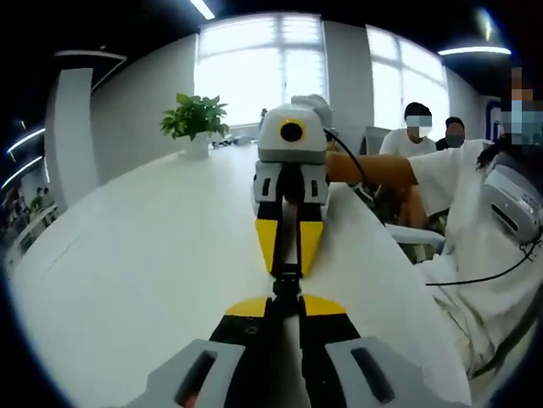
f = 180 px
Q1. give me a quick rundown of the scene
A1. Two gripper devices with yellow and black jaws meet tip to tip over a white surface, with an arm reaching to the far one. A leafy plant stands further back, and people are on the right. Bright windows line the back wall.

Q2. the spot at pixel [270, 201] further from lens than the spot at pixel [321, 285]
A2. yep

Q3. Which one is closer up, the spot at pixel [421, 240] or the potted plant at [195, 119]?
A3. The spot at pixel [421, 240] is closer.

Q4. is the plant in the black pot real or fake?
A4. The pot is actually white, and I can't tell from here whether the plant is real.

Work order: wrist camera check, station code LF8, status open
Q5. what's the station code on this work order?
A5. The station code is LF8.

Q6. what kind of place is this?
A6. It looks like an indoor office-type room with a long table and bright windows.

